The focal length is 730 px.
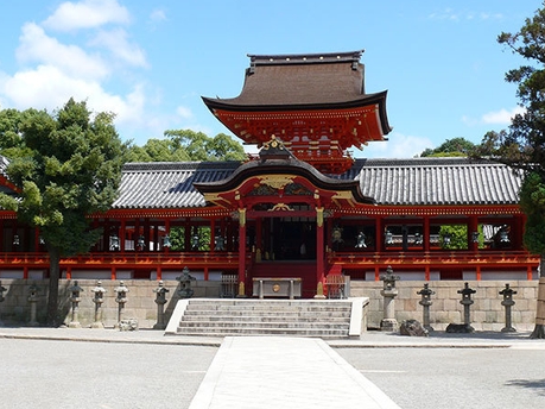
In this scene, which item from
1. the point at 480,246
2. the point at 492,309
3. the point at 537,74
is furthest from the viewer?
the point at 480,246

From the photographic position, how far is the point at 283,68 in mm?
39014

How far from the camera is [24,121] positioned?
28977 mm

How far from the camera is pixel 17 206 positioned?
28458mm

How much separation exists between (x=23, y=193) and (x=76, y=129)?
3.19m

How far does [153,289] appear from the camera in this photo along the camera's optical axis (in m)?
29.9

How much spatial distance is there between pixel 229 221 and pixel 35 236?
374 inches

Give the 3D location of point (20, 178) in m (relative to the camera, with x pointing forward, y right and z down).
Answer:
(28.76, -9.75, -1.00)

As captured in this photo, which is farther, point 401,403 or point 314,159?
point 314,159

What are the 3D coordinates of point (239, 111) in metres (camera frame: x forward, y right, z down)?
(33.79, -1.53, -4.30)

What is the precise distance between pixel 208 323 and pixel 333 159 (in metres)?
12.0

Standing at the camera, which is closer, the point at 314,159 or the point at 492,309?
the point at 492,309

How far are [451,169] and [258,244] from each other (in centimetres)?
976

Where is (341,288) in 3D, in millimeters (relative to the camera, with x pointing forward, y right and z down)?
(27478, 2575, 3118)

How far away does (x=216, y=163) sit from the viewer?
121 ft

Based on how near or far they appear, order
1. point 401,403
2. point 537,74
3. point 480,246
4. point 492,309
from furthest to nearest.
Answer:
point 480,246, point 492,309, point 537,74, point 401,403

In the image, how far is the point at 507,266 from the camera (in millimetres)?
29436

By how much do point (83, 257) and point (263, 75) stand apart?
44.6 feet

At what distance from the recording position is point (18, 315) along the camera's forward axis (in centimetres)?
3119

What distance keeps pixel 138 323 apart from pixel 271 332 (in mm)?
8033

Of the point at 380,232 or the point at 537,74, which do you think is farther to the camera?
the point at 380,232

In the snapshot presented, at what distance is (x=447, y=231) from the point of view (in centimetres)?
4935

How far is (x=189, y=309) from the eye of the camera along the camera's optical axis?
25.4 m
